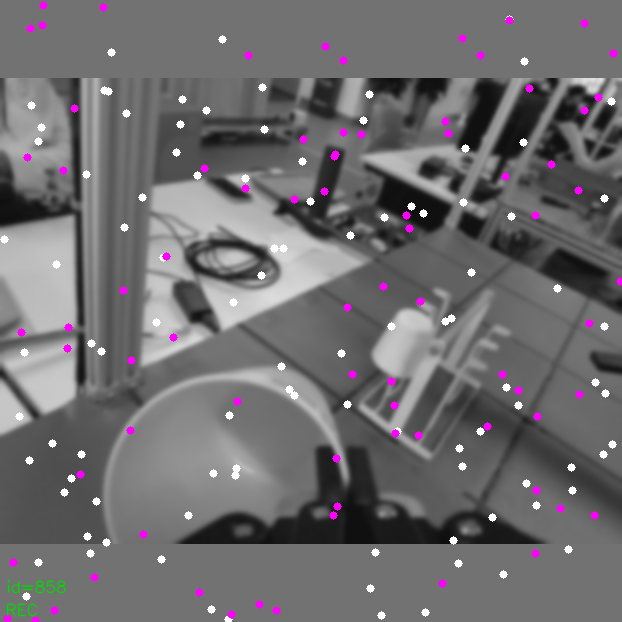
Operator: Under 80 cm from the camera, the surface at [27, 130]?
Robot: No.
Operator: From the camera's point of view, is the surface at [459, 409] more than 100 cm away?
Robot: No.
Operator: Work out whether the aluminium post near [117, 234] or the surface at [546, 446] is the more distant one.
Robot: The surface at [546, 446].
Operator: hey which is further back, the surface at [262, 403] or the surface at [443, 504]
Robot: The surface at [443, 504].
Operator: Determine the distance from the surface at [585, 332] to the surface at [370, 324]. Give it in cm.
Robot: 59.9 cm.
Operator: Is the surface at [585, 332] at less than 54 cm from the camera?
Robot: No.
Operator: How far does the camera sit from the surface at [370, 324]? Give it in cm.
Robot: 90.4 cm.
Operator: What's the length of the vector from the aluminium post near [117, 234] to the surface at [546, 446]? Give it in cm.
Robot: 71.7 cm.
